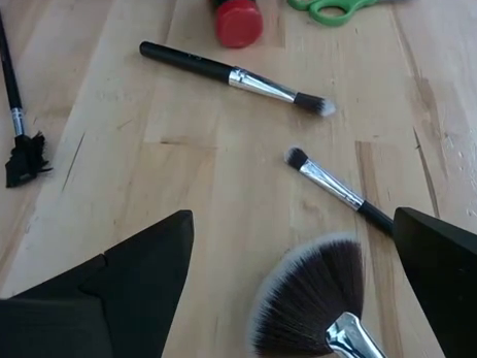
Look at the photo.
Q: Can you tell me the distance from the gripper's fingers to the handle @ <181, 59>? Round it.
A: 16 cm
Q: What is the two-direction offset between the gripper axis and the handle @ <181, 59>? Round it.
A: 7 cm left; 5 cm up
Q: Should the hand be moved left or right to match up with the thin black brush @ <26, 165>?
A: left
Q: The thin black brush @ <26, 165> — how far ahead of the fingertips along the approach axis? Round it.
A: 7 cm
